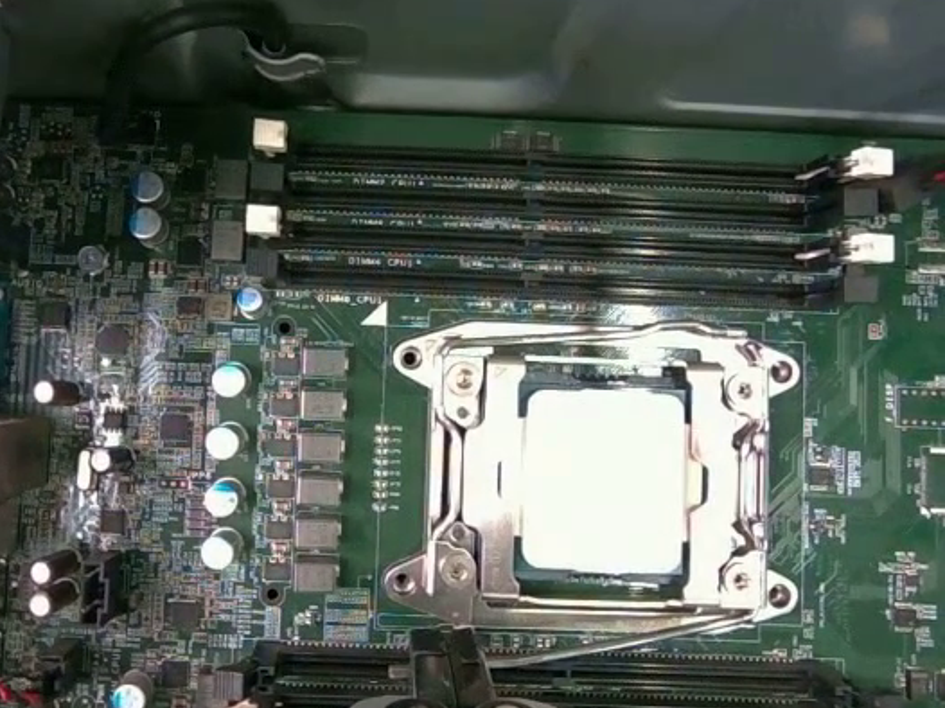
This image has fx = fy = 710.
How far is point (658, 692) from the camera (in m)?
0.172
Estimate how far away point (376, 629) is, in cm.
17.5
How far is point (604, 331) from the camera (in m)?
0.178
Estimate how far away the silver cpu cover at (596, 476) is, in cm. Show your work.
Actual size ≈ 8.3 cm
Edge pixels: (429, 475), (767, 478)
Size in the image = √((767 - 429)² + (478 - 475)²) = 338 px
Distance = focal length × actual size / size in the image = 710 × 8.3 / 338 = 17.4 cm
